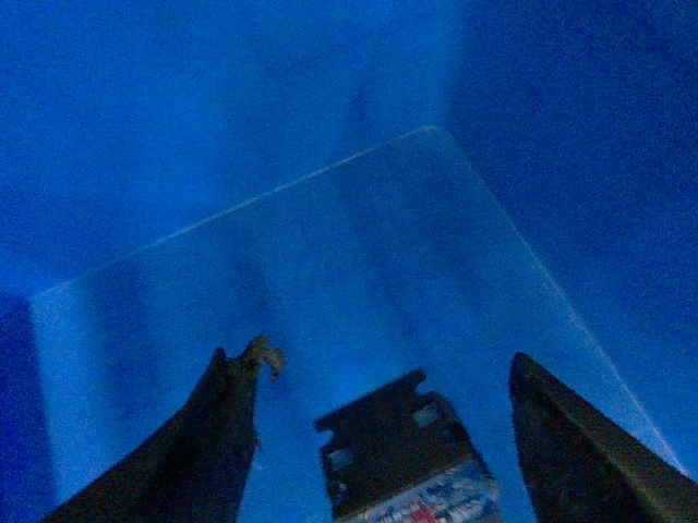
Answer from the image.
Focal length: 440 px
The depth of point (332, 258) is 10.4 in.
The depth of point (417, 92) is 10.1 in.
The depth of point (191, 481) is 2.7 in.
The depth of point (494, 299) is 9.5 in.
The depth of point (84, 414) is 9.8 in.
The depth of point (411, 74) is 9.6 in.
